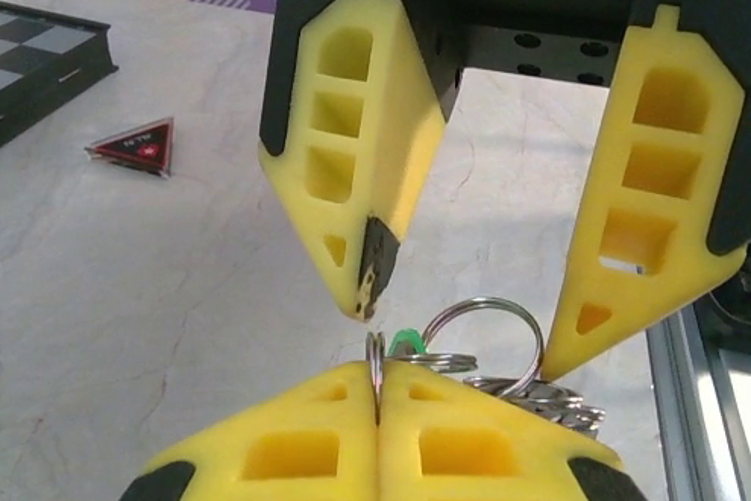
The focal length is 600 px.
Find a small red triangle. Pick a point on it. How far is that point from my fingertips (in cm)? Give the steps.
Where the fingertips would meet: pixel (378, 397), depth ~ 9.3 cm
Small red triangle: pixel (140, 148), depth ~ 42.6 cm
Forward = object depth - fingertip depth = 42.6 - 9.3 = 33.3 cm
Right of the fingertips ~ -16.8 cm
Down from the fingertips ~ -5.2 cm
Total distance = sqrt(forward**2 + right**2 + down**2) = sqrt(33.3**2 + (-16.8)**2 + (-5.2)**2) = 37.7 cm
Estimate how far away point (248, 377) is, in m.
0.293
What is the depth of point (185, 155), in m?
0.437
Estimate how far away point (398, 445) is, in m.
0.067
